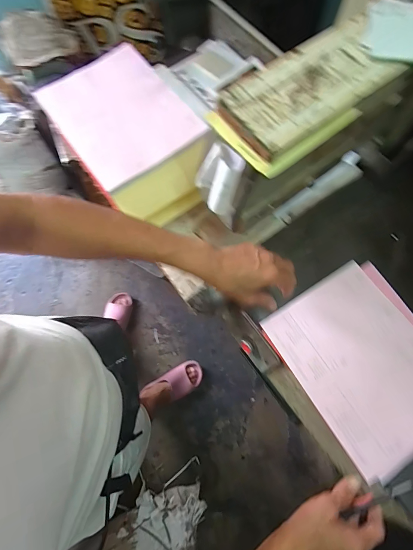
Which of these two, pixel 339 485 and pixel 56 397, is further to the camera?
pixel 339 485

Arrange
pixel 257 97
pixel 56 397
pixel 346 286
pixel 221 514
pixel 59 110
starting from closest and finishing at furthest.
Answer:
pixel 56 397, pixel 257 97, pixel 346 286, pixel 59 110, pixel 221 514

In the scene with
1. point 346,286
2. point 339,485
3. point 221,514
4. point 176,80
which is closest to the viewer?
point 339,485

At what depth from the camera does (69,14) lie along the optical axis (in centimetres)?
92.8

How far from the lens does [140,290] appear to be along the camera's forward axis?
1.50 m

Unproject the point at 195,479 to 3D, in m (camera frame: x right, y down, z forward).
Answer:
(-0.045, 0.852, 1.273)

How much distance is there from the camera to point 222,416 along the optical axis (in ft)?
4.46

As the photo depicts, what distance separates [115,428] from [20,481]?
8.58 inches

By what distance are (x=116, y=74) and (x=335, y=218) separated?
518 mm

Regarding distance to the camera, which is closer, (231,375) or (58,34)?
(58,34)

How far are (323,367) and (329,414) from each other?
0.07m

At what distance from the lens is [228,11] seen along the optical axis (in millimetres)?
707

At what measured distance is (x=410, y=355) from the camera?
0.49 meters

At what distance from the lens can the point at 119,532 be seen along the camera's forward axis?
1.02 meters

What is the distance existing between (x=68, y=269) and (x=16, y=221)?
54.98 inches

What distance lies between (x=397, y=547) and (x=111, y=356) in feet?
4.81

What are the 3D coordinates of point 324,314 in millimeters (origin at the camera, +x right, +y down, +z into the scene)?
(208, 69, 520)

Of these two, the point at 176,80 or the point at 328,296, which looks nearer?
the point at 328,296

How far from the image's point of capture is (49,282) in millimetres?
1606

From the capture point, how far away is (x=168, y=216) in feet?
1.85

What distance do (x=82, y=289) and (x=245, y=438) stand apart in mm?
1056

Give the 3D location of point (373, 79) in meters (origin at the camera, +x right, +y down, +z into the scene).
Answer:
(0.207, -0.242, 0.354)

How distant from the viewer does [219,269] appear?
389 mm
